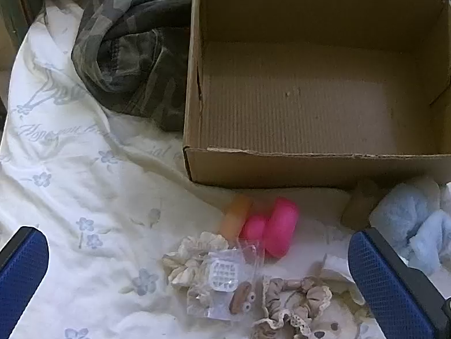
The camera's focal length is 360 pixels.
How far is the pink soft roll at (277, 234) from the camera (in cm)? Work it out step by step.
Actual size ≈ 4.6 cm
Opposite edges: (271, 256), (289, 200)
Size in pixels = sqrt((289 - 271)^2 + (256 - 200)^2) = 59 px
Depth = focal length * actual size / size in pixels = 360 * 4.6 / 59 = 28.1 cm
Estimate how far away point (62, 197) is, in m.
0.313
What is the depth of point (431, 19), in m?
0.336
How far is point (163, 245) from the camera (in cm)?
28.3
